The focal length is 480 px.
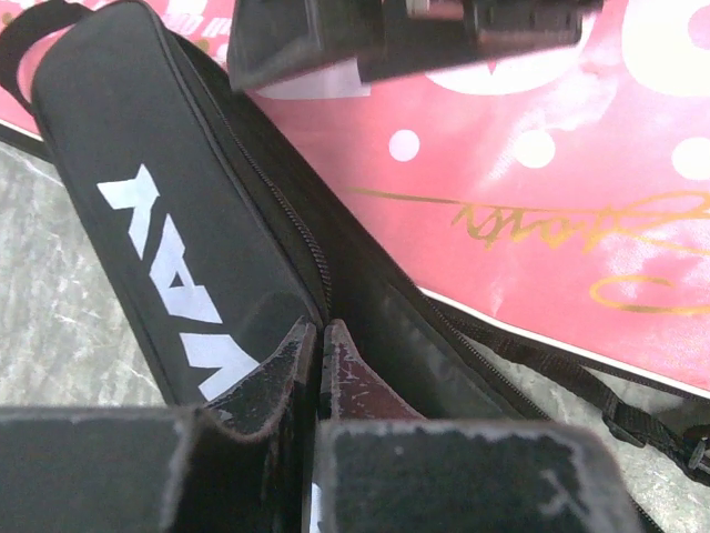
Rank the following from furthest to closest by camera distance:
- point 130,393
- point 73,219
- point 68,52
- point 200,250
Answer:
point 73,219
point 130,393
point 68,52
point 200,250

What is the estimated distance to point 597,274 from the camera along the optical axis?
0.21 meters

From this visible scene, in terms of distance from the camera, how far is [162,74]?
0.22 metres

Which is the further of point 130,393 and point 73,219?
point 73,219

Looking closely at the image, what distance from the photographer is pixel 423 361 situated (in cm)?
19.7

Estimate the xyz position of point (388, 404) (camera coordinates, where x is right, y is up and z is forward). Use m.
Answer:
(0.006, -0.023, 0.081)

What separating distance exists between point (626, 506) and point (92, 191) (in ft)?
0.82

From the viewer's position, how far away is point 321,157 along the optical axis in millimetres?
256

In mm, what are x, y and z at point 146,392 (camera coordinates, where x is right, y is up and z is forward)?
(-126, -76, 284)

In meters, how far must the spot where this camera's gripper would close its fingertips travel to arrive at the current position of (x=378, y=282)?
0.07

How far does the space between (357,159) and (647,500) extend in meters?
0.21

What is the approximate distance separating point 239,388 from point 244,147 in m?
0.14

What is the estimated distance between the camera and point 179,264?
7.90 inches

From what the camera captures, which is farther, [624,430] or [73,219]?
[73,219]

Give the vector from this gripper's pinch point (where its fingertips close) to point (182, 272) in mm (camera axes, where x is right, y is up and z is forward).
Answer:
(-63, 16, 51)

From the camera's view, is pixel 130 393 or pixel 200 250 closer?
pixel 200 250

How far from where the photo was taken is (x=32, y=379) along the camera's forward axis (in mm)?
305

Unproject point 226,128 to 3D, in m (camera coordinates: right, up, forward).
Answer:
(-0.055, 0.059, 0.203)

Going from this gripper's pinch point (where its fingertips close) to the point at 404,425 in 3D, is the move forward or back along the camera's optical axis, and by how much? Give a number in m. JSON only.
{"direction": "back", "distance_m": 0.115}

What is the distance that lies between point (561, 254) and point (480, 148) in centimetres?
6.2

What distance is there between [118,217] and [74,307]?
12.3 centimetres

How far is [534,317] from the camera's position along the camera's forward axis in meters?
0.22

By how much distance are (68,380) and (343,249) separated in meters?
0.21

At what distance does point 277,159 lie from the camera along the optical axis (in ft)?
0.75

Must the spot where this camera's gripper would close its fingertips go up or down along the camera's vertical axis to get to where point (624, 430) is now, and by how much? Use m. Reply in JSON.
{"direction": "down", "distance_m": 0.053}

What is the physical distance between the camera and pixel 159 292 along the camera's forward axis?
0.20m

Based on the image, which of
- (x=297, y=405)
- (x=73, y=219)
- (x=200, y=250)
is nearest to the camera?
(x=297, y=405)
